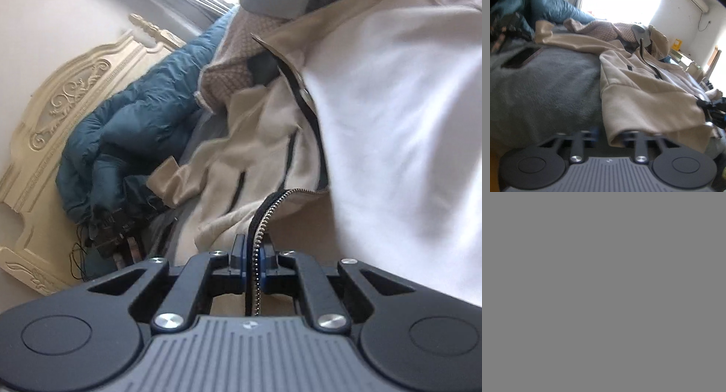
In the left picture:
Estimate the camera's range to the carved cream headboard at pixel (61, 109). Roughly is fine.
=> 1235 millimeters
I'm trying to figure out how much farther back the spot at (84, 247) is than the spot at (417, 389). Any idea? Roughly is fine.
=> 999 millimeters
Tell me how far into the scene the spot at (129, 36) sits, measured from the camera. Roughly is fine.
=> 1707 millimeters
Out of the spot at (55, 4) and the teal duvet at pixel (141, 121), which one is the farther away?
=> the spot at (55, 4)
